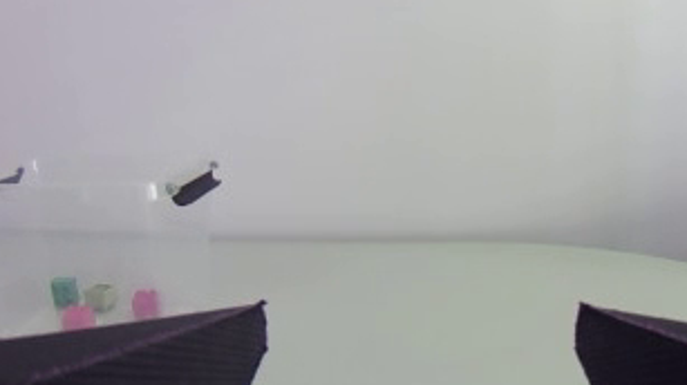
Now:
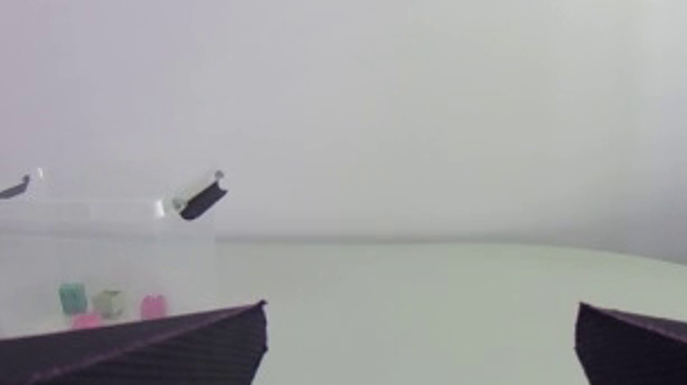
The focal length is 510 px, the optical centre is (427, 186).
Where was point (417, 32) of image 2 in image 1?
[414, 32]
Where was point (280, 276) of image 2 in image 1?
[279, 275]
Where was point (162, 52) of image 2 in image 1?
[159, 51]
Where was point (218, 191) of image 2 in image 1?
[211, 181]
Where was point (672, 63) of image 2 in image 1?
[668, 63]
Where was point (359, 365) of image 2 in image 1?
[354, 360]
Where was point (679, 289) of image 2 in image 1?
[678, 287]
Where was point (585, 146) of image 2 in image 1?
[582, 146]
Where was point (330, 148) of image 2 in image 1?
[326, 148]
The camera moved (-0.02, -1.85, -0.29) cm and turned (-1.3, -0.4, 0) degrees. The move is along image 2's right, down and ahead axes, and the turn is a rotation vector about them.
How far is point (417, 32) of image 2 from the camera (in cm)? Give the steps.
Same point in image 1: (414, 32)
Lens distortion: small
Corrected for the turn = (414, 32) rotated by (1.3, 0.4, 0) degrees = (417, 19)
Disparity in y = 19 − 32 = -13 px
Pixels from centre = 19 − 186 = -167 px
Depth = (focal length × move down − pixels from centre × move ahead) ÷ disparity = (510 × (-1.85) − (-167) × (-0.29)) ÷ (-13) = (-943.5 − 48.43) ÷ (-13) = -991.93 ÷ (-13) = 76.3 cm
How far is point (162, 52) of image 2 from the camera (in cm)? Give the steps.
Same point in image 1: (159, 51)
Lens distortion: too large to triangulate
Depth by eye ≈ 73.9 cm
